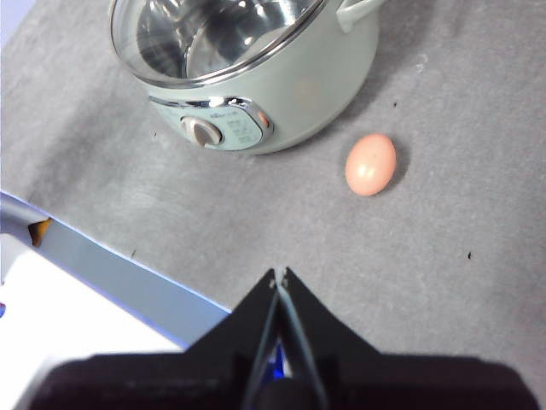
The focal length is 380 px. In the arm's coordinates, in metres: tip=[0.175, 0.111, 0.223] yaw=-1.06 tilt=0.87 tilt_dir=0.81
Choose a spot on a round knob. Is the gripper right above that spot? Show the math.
Round knob: pixel (201, 132)
Going straight down, the gripper lands at: (365, 344)
Offset right in the picture ≈ -0.120 m
Offset up in the picture ≈ 0.177 m
Picture right, in the arm's axes = (cos(yaw), sin(yaw)) = (cos(-1.06), sin(-1.06)) = (0.489, -0.872)
Picture up, in the arm's axes = (-sin(yaw), cos(yaw)) = (0.872, 0.489)
Move = offset right * picture right + offset up * picture up = -0.120 * (0.489, -0.872) + 0.177 * (0.872, 0.489) = (0.096, 0.191) m
New position = tip + move = (0.175, 0.111) + (0.096, 0.191) = (0.271, 0.302) m
Length of the move = sqrt(0.096^2 + 0.191^2) = 0.214 m
Lined up (within 0.02 m)? 0.214 >= 0.02, so no
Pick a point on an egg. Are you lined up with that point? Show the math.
Egg: pixel (370, 164)
Going straight down, the gripper lands at: (365, 344)
Offset right in the picture ≈ 0.024 m
Offset up in the picture ≈ 0.143 m
Picture right, in the arm's axes = (cos(yaw), sin(yaw)) = (cos(-1.06), sin(-1.06)) = (0.489, -0.872)
Picture up, in the arm's axes = (-sin(yaw), cos(yaw)) = (0.872, 0.489)
Move = offset right * picture right + offset up * picture up = 0.024 * (0.489, -0.872) + 0.143 * (0.872, 0.489) = (0.136, 0.049) m
New position = tip + move = (0.175, 0.111) + (0.136, 0.049) = (0.311, 0.160) m
Length of the move = sqrt(0.136^2 + 0.049^2) = 0.145 m
Lined up (within 0.02 m)? 0.145 >= 0.02, so no
